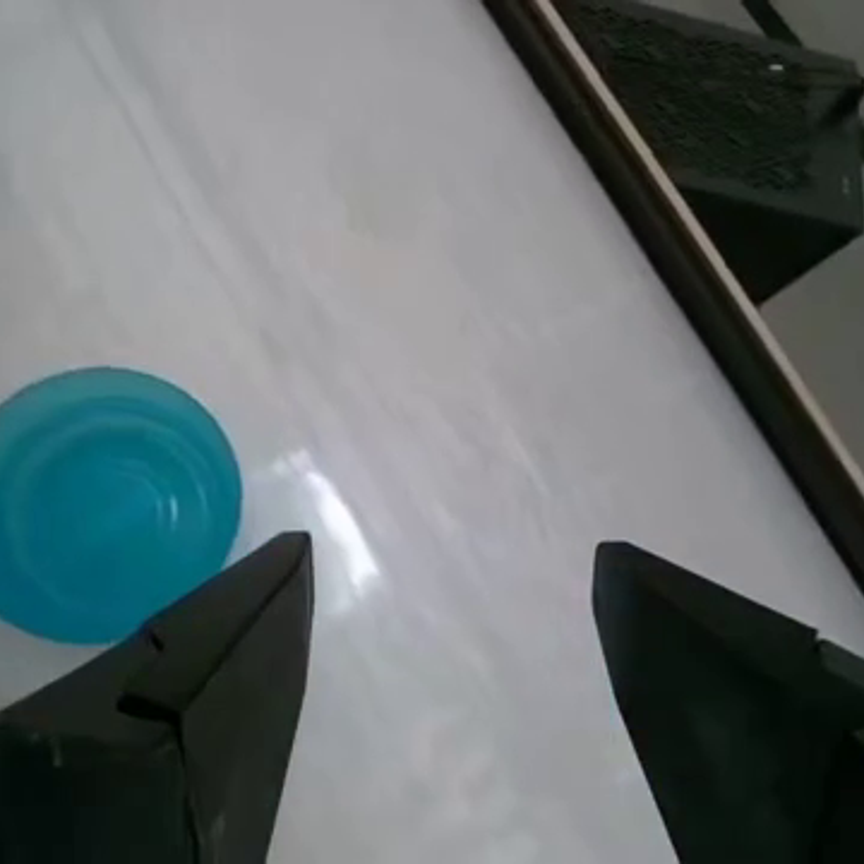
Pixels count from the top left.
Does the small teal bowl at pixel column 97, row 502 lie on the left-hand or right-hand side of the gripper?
left
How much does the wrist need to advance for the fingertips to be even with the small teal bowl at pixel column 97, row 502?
around 9.2 inches
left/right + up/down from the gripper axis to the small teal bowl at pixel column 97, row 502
left 5.7 inches, down 4.0 inches
